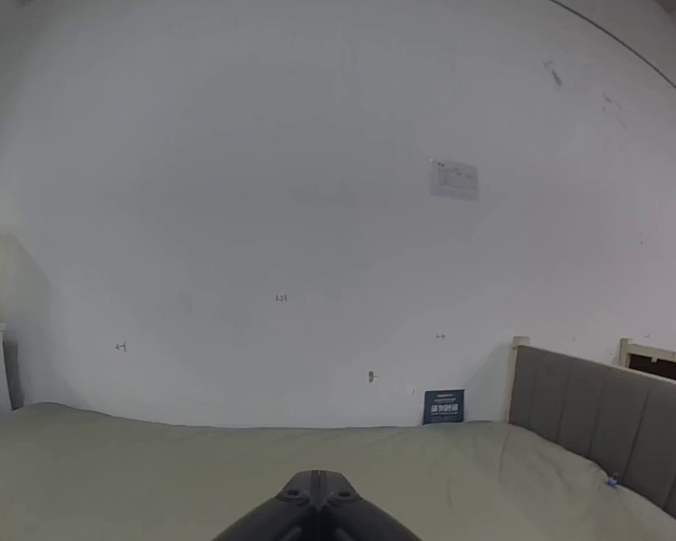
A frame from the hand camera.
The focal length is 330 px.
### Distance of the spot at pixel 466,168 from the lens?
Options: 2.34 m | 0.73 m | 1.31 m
1.31 m

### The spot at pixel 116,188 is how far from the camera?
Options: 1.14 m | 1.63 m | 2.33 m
1.14 m

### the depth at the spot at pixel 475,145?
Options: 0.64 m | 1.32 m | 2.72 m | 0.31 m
1.32 m

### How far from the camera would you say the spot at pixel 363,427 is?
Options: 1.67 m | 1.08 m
1.08 m

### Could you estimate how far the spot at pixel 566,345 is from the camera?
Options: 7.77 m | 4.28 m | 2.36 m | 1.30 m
1.30 m

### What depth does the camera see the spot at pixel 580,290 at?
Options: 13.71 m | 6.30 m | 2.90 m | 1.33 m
1.33 m

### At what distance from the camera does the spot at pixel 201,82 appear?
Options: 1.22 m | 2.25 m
1.22 m

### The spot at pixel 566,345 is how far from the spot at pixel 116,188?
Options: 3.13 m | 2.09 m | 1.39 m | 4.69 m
2.09 m

